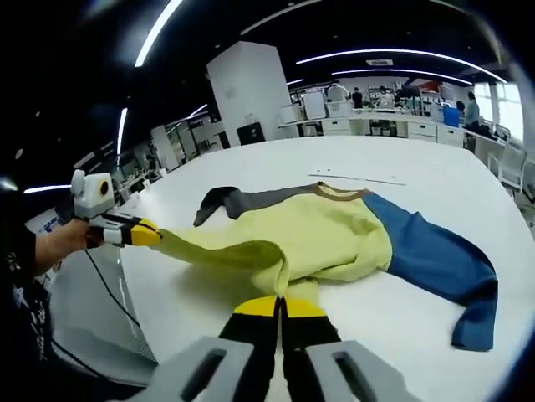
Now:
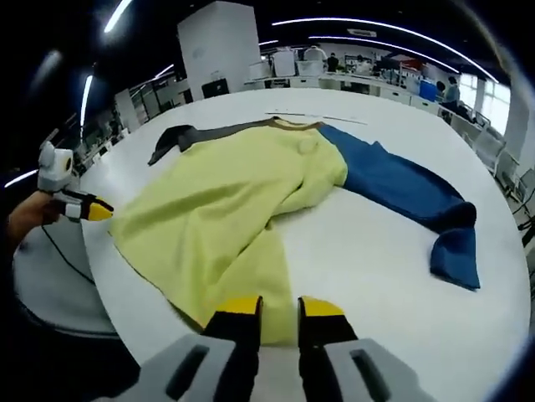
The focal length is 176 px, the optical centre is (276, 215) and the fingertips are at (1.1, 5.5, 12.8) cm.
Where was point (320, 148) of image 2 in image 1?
[366, 223]
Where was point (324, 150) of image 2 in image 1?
[370, 225]
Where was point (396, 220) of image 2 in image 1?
[430, 300]
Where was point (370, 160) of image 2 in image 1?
[412, 235]
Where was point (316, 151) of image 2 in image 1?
[361, 226]
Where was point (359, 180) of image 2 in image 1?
[403, 262]
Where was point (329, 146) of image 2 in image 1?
[374, 221]
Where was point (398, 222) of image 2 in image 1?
[431, 301]
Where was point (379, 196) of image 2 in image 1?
[419, 279]
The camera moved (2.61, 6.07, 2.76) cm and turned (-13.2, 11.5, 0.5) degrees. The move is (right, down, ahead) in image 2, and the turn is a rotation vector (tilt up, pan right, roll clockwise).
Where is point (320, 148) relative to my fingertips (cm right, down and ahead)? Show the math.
Same point in image 1: (366, 223)
Lens distortion: too large to triangulate
Estimated depth ≈ 25.0 cm
Right of the camera ≈ 6.8 cm
Down from the camera ≈ -10.1 cm
From the fingertips = (right, down, depth) − fingertips = (6.8, -10.1, 25.0) − (1.1, 5.5, 12.8) = (5.7, -15.6, 12.2) cm
Would the fingertips close on that exact spot? no
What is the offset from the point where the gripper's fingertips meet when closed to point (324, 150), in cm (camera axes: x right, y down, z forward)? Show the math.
Same point in image 1: (370, 225)
Lens distortion: too large to triangulate
Estimated depth ≈ 24.4 cm
Right of the camera ≈ 7.2 cm
Down from the camera ≈ -9.7 cm
From the fingertips = (right, down, depth) − fingertips = (7.2, -9.7, 24.4) − (1.1, 5.5, 12.8) = (6.1, -15.2, 11.6) cm
Would the fingertips close on that exact spot? no
